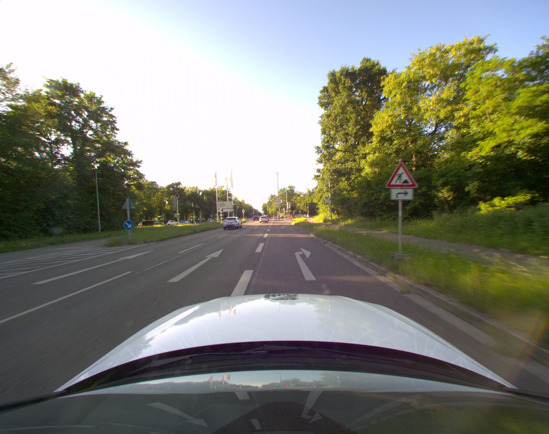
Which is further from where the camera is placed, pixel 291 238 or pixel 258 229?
pixel 258 229

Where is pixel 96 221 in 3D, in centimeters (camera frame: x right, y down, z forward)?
(-2489, 79, 2810)

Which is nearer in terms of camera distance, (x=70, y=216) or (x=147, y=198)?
(x=70, y=216)

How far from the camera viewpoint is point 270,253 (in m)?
8.37

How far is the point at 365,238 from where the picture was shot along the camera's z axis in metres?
9.33

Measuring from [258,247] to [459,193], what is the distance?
52.1 ft

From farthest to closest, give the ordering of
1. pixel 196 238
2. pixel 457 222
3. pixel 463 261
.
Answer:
pixel 196 238 > pixel 457 222 > pixel 463 261

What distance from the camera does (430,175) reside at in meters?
16.5

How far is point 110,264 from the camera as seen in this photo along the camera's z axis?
7.12 metres

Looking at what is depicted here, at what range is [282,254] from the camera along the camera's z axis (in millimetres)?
8244

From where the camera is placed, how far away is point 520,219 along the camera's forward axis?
281 inches

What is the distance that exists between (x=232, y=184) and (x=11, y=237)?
95.6ft

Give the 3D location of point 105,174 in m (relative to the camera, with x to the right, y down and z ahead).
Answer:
(-24.51, -5.74, 29.09)

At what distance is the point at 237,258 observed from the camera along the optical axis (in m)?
7.57

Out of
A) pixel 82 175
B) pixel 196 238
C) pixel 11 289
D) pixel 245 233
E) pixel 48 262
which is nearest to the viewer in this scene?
pixel 11 289

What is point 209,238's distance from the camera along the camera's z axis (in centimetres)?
1504

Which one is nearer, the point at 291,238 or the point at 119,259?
the point at 119,259

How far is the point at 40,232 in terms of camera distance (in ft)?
71.0

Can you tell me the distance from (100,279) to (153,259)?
2.37m

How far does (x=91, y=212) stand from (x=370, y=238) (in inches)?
1436

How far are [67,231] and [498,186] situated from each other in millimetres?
40754

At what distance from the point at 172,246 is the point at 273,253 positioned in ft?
20.4

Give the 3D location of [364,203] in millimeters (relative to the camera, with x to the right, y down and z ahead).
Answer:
(8150, -1140, 19358)
